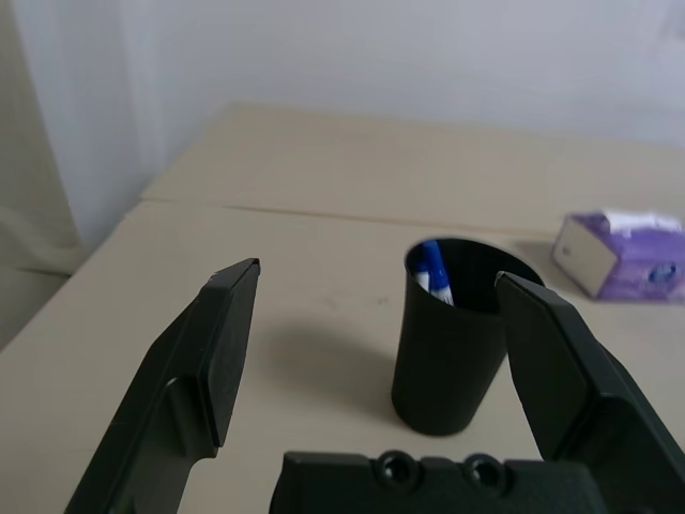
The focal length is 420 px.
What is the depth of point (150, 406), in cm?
7.2
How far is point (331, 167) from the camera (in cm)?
71.8
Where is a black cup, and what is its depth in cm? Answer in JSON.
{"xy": [450, 337], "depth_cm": 23.5}
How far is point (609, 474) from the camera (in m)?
0.076
